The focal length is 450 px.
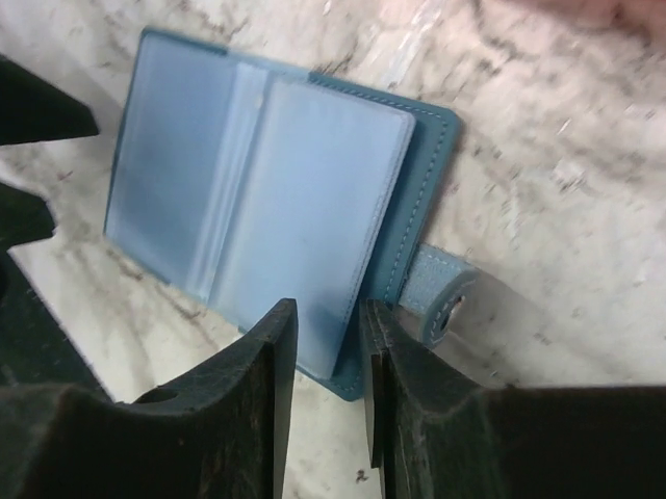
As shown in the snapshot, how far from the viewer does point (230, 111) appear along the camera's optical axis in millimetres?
178

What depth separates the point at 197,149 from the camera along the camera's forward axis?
0.619 feet

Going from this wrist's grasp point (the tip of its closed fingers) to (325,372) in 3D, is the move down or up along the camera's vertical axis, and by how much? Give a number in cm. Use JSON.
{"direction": "down", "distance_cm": 2.4}

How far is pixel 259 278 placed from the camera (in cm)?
17.2

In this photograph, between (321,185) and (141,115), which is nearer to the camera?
(321,185)

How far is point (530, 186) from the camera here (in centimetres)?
12.6

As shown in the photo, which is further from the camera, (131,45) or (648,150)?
(131,45)

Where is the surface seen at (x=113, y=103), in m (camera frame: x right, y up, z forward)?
(-0.108, 0.072, 0.225)

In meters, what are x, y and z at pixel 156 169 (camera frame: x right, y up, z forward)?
(-0.078, 0.035, 0.204)

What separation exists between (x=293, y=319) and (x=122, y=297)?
138 millimetres

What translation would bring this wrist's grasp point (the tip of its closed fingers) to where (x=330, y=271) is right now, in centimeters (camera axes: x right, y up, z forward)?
(0.0, 1.2, 0.5)

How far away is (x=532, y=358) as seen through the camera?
128 millimetres

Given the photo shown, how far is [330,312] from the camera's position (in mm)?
155

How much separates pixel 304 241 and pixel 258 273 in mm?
26

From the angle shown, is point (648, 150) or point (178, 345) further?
point (178, 345)

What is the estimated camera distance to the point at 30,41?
0.264 metres

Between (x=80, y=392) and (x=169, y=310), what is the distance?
18.7cm

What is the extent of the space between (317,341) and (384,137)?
73mm

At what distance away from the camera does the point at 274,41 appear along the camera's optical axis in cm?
17.1

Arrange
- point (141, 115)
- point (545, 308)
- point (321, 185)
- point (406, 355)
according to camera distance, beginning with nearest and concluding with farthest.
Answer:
1. point (406, 355)
2. point (545, 308)
3. point (321, 185)
4. point (141, 115)

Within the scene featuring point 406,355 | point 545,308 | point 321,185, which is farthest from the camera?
point 321,185

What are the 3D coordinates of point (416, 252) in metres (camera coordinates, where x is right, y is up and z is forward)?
(0.026, -0.001, 0.140)

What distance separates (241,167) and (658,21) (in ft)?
0.445

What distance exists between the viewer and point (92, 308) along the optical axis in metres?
0.247

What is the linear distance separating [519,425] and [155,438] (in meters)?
0.035

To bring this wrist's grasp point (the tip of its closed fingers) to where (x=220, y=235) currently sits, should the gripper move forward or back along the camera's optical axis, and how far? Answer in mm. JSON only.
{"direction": "forward", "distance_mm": 34}

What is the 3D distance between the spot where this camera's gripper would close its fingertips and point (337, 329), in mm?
10
